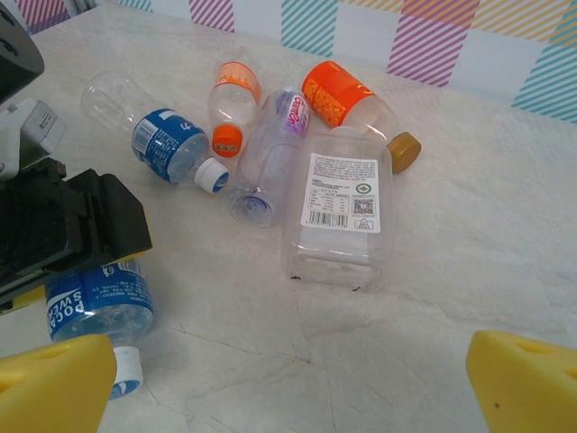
> What distance is the white printed label @ 338,207 from the camera at?
Roughly 282mm.
> What distance is the surface at 361,175 from the camera at?
Roughly 304mm.
> What distance is the surface at 165,245 from the camera at?
Roughly 318mm.
> What distance is the amber cap @ 405,153 from the camera at?
Roughly 349mm.
> What distance is the desk @ 451,262 from the camera at?
Roughly 311mm.
> What distance is the surface at 70,132 from the camera at?
Roughly 418mm.
